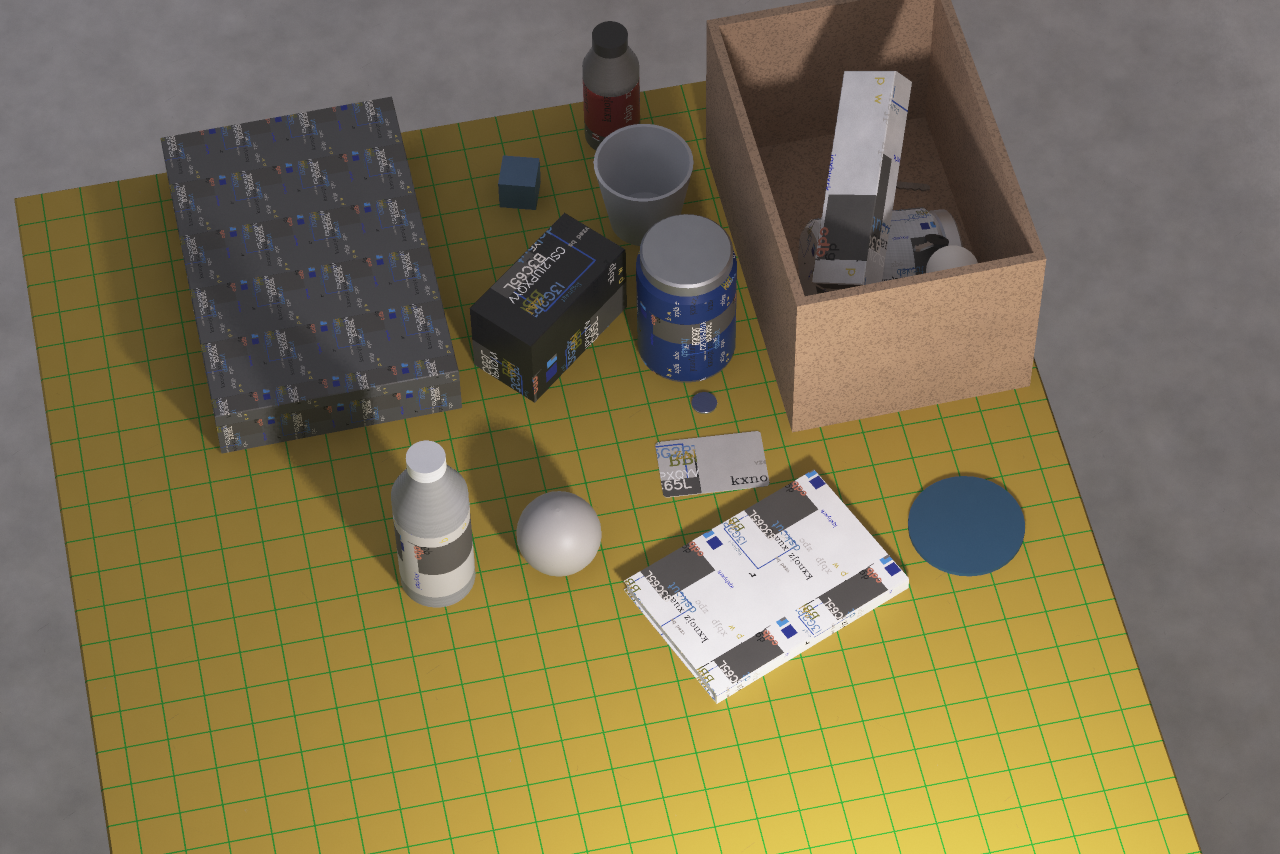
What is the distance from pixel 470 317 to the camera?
297.0 cm

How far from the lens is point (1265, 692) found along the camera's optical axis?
143.45 inches

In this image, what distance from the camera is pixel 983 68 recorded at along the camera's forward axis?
13.483 ft

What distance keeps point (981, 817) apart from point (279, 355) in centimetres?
67.8

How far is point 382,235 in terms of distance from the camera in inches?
119.52

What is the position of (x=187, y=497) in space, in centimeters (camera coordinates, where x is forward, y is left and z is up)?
(295.2, 36.3, -5.6)

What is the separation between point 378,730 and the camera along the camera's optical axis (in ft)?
9.275

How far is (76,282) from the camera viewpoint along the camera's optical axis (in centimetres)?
307.8

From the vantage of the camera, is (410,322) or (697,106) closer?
(410,322)

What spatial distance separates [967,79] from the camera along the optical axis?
9.777 feet

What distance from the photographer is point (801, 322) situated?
2.861 meters

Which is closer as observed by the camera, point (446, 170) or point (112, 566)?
point (112, 566)

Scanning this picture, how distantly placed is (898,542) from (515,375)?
341 millimetres

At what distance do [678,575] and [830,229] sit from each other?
0.300m

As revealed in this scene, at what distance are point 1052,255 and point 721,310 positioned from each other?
1088 millimetres

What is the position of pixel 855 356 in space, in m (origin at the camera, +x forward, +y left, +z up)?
(2.915, -0.170, 0.056)

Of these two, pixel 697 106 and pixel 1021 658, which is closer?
pixel 1021 658
